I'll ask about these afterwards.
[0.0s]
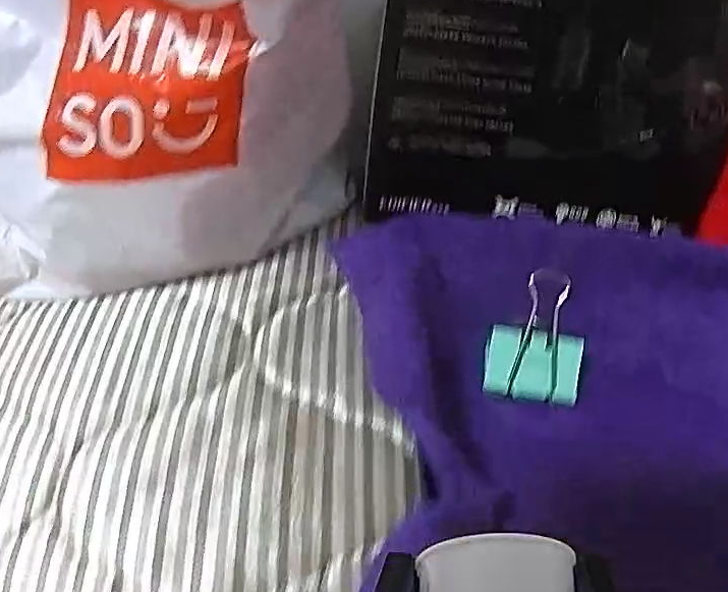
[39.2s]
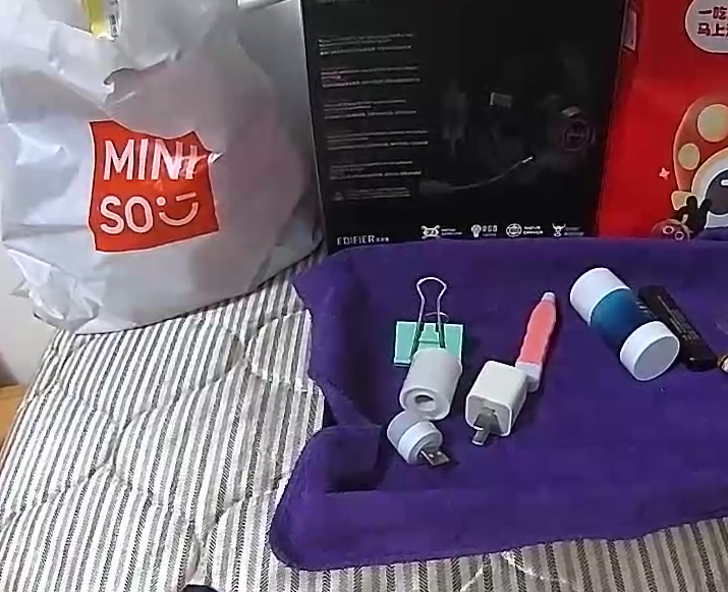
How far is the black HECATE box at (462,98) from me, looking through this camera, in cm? 41.1
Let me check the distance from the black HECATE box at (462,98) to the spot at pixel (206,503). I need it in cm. 30.3
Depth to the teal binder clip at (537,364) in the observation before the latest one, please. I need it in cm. 26.0
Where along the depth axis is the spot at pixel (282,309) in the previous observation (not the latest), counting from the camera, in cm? 31.1
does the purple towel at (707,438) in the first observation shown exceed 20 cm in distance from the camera yes
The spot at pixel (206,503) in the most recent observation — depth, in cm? 32.7
